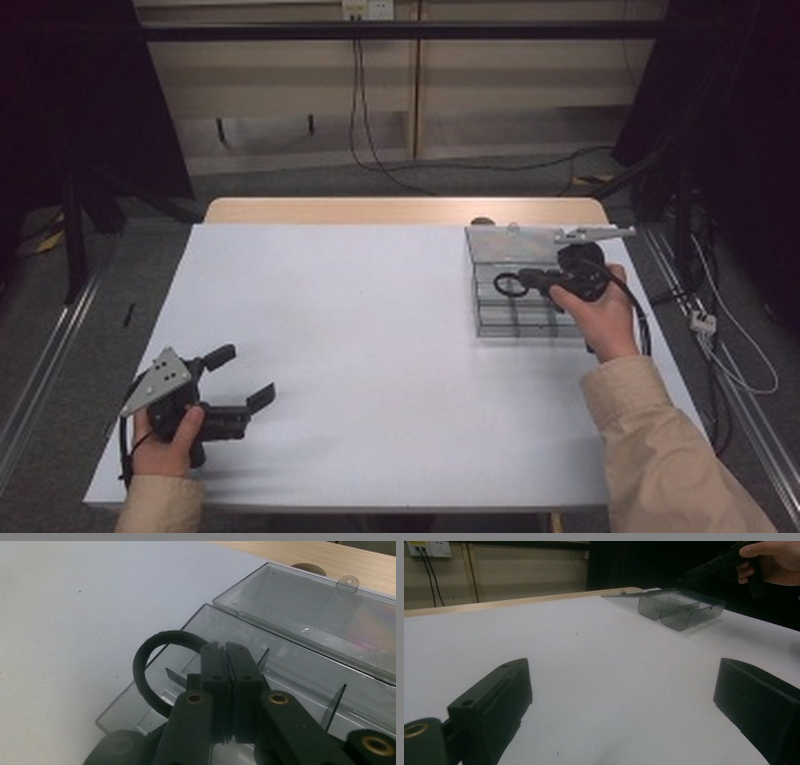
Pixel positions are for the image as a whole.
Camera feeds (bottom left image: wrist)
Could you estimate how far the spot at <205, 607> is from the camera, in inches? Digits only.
8
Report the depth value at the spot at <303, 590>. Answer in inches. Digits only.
10
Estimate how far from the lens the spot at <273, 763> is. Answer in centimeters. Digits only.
6
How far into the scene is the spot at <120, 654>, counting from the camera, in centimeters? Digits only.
23
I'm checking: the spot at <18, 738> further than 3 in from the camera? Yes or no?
Yes.
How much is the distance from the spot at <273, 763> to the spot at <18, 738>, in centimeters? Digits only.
22
